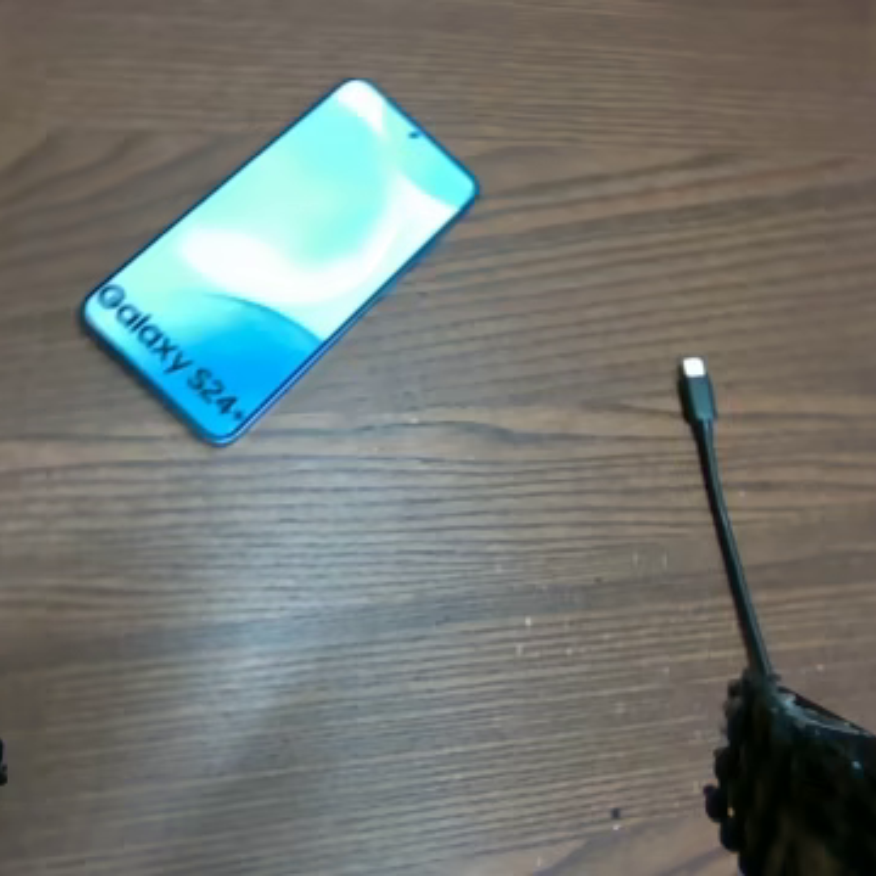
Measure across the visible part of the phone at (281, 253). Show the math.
Real size: about 7.2 cm
Endpoints: (218, 190), (350, 322)
Apparent size = sqrt((350 - 218)^2 + (322 - 190)^2) = 187 px
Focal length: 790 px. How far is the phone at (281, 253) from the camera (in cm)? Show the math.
Depth = focal length * real size / apparent size = 790 * 7.2 / 187 = 30.4 cm
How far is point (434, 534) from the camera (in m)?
0.300
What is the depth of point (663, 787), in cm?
29.7
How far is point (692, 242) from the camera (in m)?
0.357
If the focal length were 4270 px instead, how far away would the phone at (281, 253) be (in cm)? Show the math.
Depth = focal length * real size / apparent size = 4270 * 7.2 / 187 = 164.4 cm
